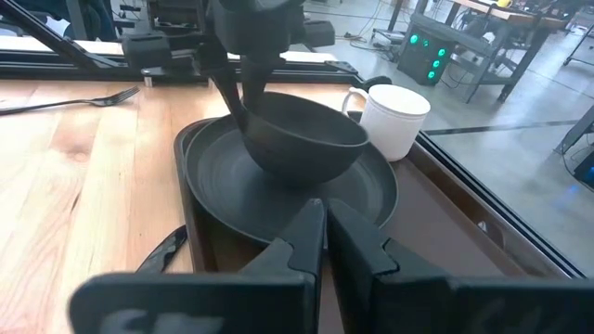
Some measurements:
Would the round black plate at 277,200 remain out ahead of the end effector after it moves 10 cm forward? Yes.
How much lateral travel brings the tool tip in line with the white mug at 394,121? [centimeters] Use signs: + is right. 12.2
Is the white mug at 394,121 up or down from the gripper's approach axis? down
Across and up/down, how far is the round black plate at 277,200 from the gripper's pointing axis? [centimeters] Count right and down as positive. -3.1, 10.5
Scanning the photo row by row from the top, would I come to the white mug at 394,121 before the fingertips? Yes.
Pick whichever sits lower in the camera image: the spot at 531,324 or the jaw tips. The spot at 531,324.
